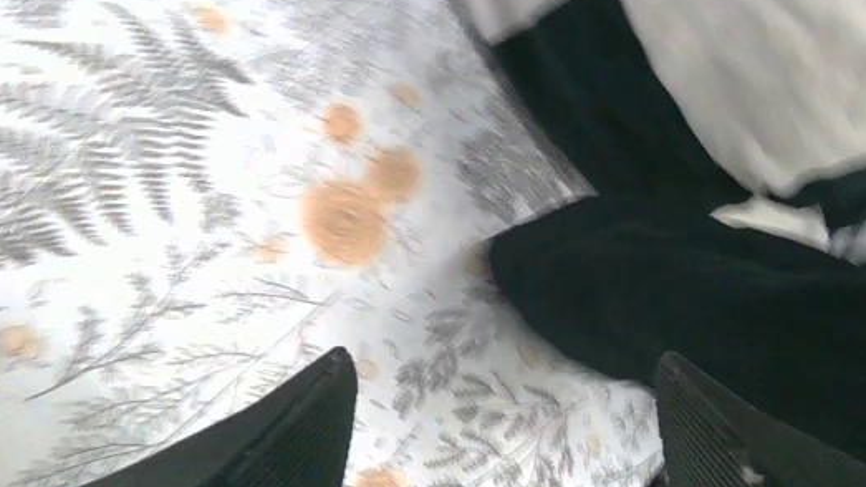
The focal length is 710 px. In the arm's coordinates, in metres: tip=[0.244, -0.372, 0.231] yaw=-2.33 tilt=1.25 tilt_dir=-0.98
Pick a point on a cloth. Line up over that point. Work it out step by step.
Cloth: pixel (790, 35)
Going straight down, the gripper lands at: (252, 438)
Error right in the image ≈ 0.179 m
Error up in the image ≈ 0.179 m
Image right, in the arm's axes = (cos(yaw), sin(yaw)) = (cos(-2.33), sin(-2.33)) = (-0.688, -0.725)
Image up, in the arm's axes = (-sin(yaw), cos(yaw)) = (0.725, -0.688)
Move = error right * image right + error up * image up = 0.179 * (-0.688, -0.725) + 0.179 * (0.725, -0.688) = (0.007, -0.253) m
Goal = tip + move = (0.244, -0.372) + (0.007, -0.253) = (0.251, -0.625) m
Distance to move = sqrt(0.007^2 + (-0.253)^2) = 0.253 m
Lined up already (within 0.02 m)? 0.253 >= 0.02, so no
